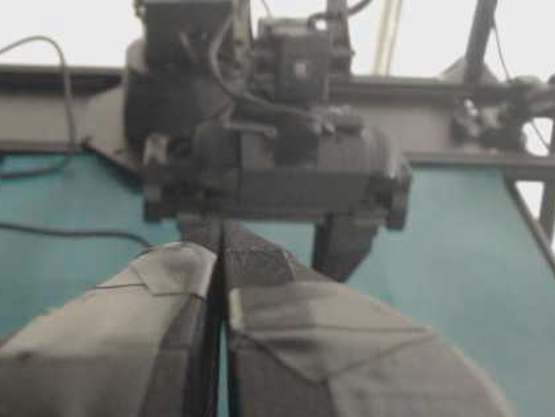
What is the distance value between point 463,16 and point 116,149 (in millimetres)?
984

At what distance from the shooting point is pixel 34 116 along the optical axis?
2.812ft

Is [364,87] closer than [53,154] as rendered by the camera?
No

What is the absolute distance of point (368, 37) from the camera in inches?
62.74

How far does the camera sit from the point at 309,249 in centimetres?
70.6

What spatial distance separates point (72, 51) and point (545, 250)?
3.491ft

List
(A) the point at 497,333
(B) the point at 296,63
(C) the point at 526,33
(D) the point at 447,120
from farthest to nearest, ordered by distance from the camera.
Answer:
1. (C) the point at 526,33
2. (D) the point at 447,120
3. (A) the point at 497,333
4. (B) the point at 296,63

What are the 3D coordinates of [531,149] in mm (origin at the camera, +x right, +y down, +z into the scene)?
(265, -62, 888)

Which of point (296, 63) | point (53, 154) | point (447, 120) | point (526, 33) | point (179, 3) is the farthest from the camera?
point (526, 33)

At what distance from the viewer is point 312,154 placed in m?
0.467

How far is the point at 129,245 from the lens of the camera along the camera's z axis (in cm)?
69.3

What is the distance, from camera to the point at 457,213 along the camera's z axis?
775mm

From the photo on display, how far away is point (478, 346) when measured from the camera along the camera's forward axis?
63.3cm

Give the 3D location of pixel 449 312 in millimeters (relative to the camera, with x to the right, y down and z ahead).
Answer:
(134, 81, 661)

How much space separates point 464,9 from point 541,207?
866 mm

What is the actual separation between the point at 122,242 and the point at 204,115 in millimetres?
147

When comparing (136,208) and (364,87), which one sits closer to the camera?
(136,208)

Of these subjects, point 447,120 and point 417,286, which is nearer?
point 417,286

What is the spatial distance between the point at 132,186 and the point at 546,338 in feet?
1.234

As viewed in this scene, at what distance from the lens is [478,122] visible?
91.4 centimetres

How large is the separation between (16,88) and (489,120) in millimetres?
514

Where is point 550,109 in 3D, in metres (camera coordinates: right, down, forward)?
(0.283, -0.103, 0.885)

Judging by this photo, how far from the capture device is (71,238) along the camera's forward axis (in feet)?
2.275
